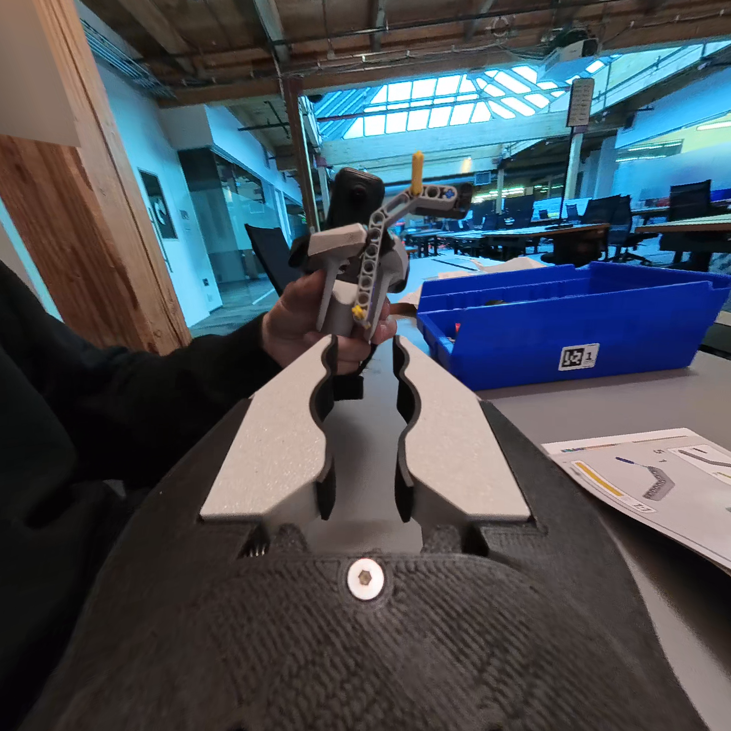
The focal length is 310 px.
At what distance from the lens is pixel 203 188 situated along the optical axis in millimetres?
4731

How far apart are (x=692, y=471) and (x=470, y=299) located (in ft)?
1.15

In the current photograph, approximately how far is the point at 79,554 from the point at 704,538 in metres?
0.35

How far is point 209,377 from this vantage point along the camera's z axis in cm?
29.6

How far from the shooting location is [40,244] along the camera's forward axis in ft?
1.98

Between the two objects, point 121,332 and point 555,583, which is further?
point 121,332

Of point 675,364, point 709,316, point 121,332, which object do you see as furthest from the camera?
point 121,332

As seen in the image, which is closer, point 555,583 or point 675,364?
point 555,583

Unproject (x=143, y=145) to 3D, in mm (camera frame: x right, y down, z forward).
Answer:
(-2690, -2667, 3714)

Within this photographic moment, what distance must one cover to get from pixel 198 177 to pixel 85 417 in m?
5.74

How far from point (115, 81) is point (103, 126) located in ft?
14.43

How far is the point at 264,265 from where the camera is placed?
1.12 meters

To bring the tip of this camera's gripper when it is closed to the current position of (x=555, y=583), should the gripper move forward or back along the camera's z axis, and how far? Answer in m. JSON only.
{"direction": "back", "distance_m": 0.100}

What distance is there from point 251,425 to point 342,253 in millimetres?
111

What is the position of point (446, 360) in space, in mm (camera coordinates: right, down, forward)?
(95, -6, 360)

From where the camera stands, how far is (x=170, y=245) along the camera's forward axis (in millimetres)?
4002

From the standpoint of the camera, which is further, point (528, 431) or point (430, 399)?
point (528, 431)

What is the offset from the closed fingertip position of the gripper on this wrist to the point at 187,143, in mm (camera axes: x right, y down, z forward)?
(-2503, -3116, 4169)

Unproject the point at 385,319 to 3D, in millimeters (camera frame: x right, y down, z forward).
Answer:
(15, -36, 239)

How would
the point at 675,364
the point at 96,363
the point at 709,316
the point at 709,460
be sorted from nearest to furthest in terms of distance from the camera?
1. the point at 709,460
2. the point at 96,363
3. the point at 709,316
4. the point at 675,364

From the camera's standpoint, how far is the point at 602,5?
3868 mm

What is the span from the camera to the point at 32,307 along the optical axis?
26.1cm

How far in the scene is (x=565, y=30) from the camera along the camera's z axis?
3.77 m

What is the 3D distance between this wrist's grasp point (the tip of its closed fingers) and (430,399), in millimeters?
67

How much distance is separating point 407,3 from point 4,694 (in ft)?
18.73

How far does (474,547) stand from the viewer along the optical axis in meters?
0.06

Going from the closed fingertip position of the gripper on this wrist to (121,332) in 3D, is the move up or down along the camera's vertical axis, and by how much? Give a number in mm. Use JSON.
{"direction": "up", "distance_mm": 58}
